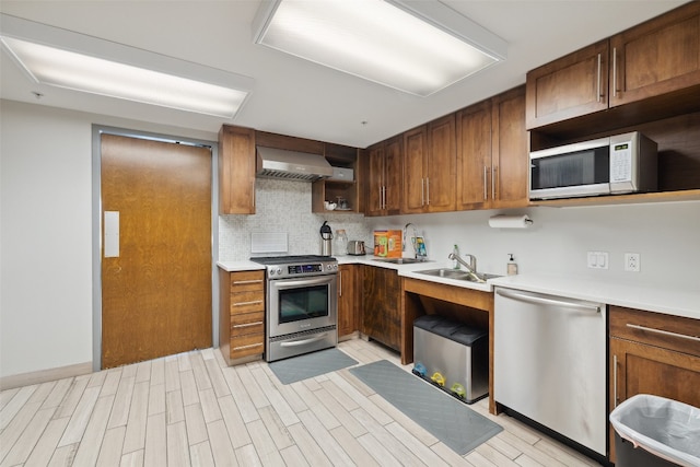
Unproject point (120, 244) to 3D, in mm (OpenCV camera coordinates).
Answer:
(-2175, 104, 2980)

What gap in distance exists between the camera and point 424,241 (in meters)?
3.58

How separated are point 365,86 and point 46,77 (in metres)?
2.10

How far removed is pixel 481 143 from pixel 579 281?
4.06ft

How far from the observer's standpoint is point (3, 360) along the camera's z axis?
2531mm

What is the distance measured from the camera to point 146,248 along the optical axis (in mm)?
3088

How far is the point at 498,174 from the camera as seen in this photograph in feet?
8.00

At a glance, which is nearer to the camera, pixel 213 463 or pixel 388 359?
pixel 213 463

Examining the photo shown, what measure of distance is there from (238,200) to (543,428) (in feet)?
10.0

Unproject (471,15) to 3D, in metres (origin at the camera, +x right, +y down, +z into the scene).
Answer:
(0.60, -1.06, 1.54)

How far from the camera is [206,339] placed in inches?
134

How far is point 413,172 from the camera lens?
3262 millimetres

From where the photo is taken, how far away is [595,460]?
1.70m

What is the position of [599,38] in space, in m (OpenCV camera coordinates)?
(1.38, -1.08, 1.73)

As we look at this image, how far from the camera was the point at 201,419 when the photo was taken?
2.14 meters

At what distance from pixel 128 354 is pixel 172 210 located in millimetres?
1450

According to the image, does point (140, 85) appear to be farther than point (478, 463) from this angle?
Yes

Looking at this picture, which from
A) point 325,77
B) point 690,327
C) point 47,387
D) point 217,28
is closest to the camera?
point 690,327

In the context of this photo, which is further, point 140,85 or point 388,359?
point 388,359

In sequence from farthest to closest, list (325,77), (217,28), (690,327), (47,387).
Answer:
1. (47,387)
2. (325,77)
3. (217,28)
4. (690,327)

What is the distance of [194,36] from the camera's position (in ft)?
5.58

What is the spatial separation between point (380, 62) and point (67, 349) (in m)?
3.45

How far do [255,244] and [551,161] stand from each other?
2942 mm
